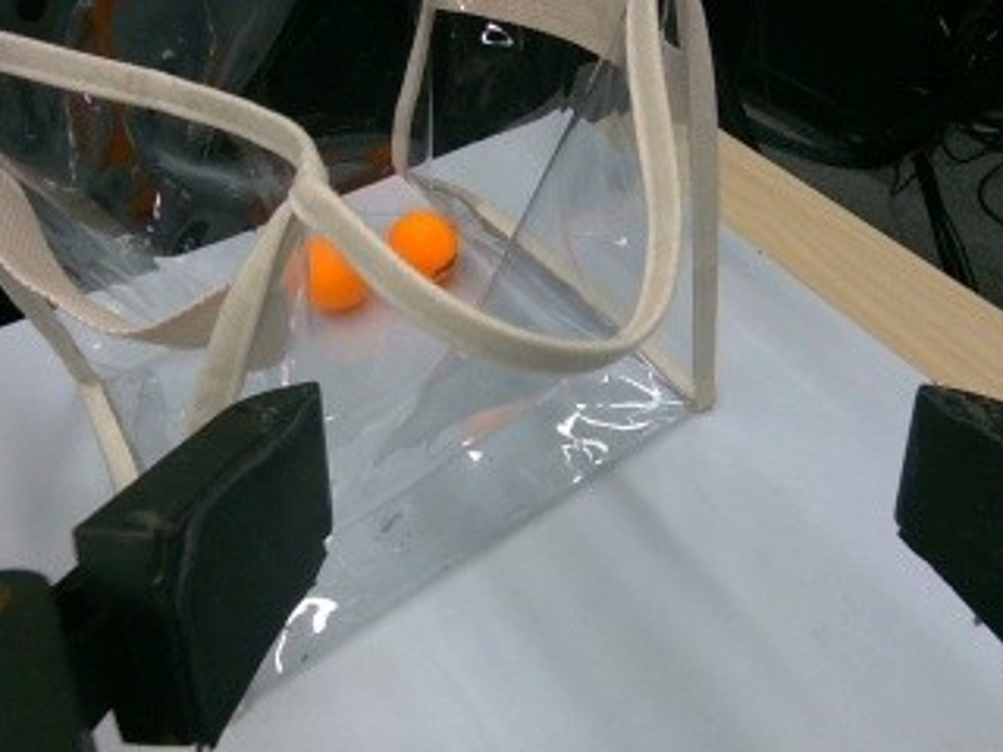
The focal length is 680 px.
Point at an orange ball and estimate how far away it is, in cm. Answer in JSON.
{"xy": [421, 236], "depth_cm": 39.8}
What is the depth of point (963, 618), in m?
0.27
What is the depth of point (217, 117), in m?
0.19
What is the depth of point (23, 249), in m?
0.21
